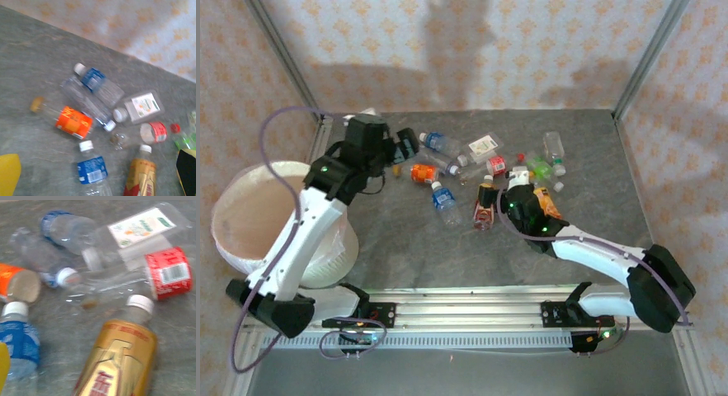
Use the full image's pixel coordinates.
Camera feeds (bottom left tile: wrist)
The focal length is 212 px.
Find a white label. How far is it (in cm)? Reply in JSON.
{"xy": [141, 226], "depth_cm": 32.6}
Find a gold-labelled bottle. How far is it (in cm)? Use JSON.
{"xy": [119, 361], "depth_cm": 18.8}
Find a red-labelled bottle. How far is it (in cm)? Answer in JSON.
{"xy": [168, 272], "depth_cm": 25.1}
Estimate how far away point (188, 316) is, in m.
0.27
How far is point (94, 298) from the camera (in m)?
0.30
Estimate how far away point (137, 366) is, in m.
0.19
